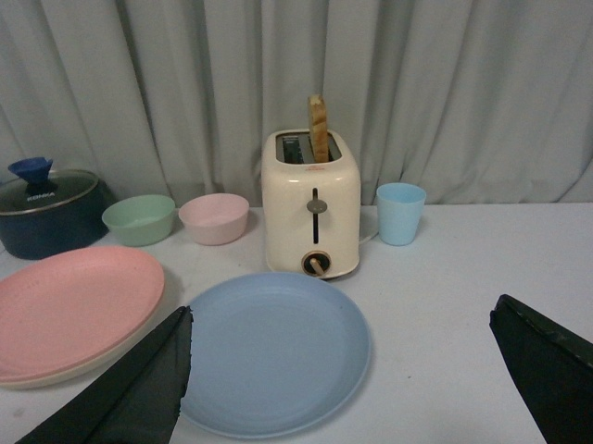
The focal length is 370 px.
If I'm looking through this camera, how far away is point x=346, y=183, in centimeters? About 45.1cm.
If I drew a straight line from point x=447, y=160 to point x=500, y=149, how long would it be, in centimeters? About 9.1cm.
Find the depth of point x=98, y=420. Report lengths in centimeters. About 6.2cm.
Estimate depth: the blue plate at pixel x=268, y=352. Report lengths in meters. About 0.413m.
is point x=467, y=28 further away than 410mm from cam Yep.
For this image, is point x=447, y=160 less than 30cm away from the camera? Nope.
